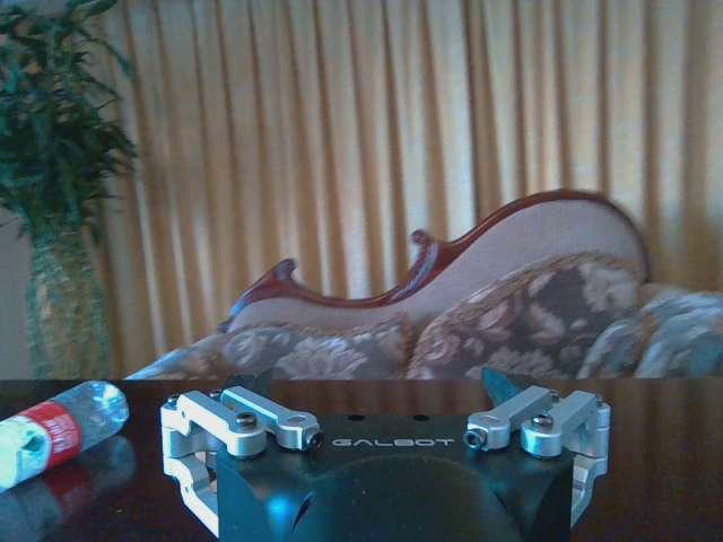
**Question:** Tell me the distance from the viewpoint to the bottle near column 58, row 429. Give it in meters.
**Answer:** 0.426 meters

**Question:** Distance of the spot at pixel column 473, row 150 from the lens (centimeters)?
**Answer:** 213.8 centimeters

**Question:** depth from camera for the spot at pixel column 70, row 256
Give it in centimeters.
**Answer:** 194.5 centimeters

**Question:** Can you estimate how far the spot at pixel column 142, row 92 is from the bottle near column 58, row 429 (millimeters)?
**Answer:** 2524 millimeters

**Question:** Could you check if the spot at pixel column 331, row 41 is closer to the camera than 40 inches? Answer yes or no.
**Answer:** No

